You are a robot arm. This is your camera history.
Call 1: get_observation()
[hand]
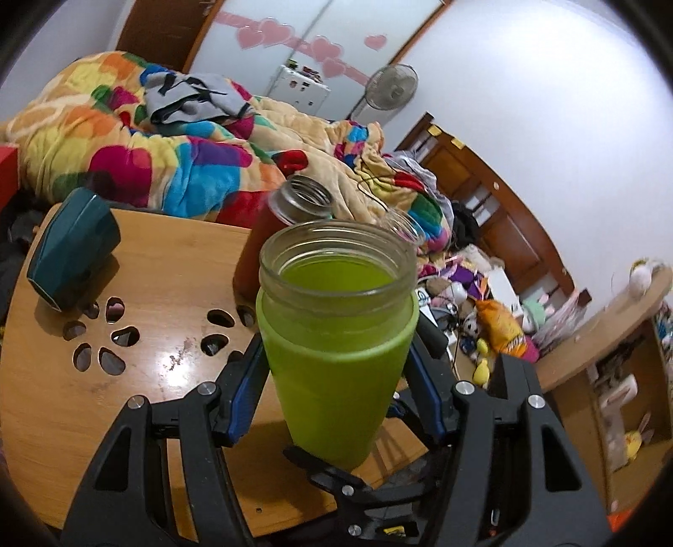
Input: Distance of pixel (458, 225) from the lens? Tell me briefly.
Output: Maybe 1033mm.
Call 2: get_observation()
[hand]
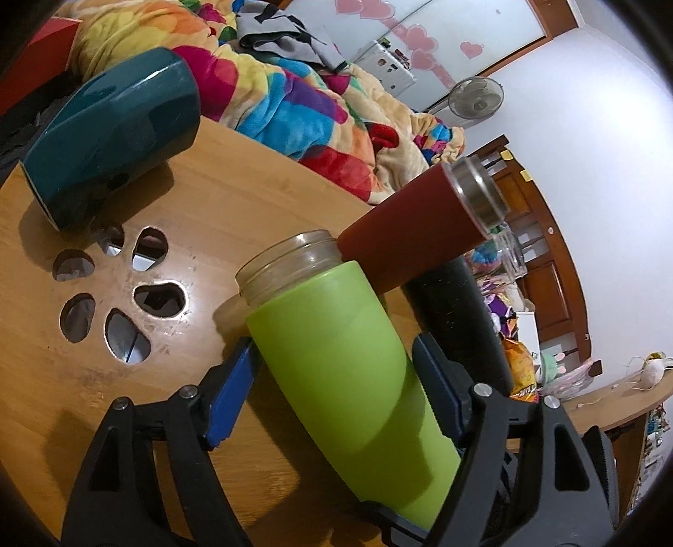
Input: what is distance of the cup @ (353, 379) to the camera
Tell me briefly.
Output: Roughly 96mm.
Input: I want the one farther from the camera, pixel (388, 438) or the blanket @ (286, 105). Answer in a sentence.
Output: My answer is the blanket @ (286, 105).
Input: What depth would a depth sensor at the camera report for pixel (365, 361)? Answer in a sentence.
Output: The camera is 99mm from pixel (365, 361).
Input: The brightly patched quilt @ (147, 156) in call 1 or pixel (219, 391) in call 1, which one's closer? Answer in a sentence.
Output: That's pixel (219, 391) in call 1.
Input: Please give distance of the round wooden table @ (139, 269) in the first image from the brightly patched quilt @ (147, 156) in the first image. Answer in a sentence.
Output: It comes to 282mm.
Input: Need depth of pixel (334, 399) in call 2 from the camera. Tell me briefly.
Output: Close to 96mm.
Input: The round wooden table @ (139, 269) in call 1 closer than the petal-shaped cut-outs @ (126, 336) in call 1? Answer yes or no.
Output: No.
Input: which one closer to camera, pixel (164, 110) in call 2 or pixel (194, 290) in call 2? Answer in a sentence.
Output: It's pixel (164, 110) in call 2.
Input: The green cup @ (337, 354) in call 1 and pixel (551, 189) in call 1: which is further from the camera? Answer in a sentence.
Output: It's pixel (551, 189) in call 1.
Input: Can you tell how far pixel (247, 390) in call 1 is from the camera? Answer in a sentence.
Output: That's 80mm.
